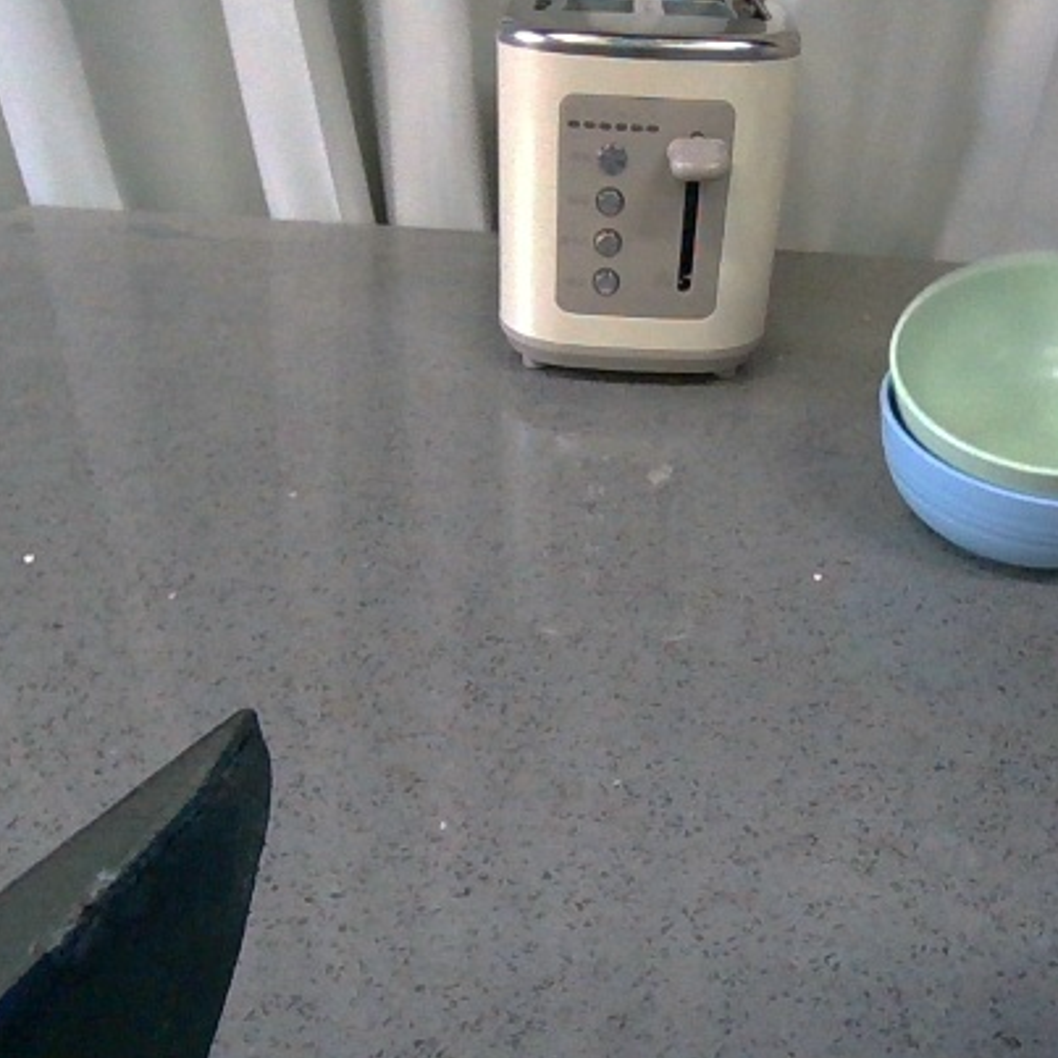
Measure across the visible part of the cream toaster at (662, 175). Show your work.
Physical size: about 14.4 cm
Opposite edges: (500, 170), (783, 180)
Apparent size = sqrt((783 - 500)^2 + (180 - 170)^2) = 283 px
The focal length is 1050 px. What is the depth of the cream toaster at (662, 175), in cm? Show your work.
Depth = focal length * physical size / apparent size = 1050 * 14.4 / 283 = 53.4 cm
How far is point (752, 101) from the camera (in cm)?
49.6
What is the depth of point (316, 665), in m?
0.381
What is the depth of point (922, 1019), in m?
0.272
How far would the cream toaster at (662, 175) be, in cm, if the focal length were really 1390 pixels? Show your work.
Depth = focal length * physical size / apparent size = 1390 * 14.4 / 283 = 70.7 cm
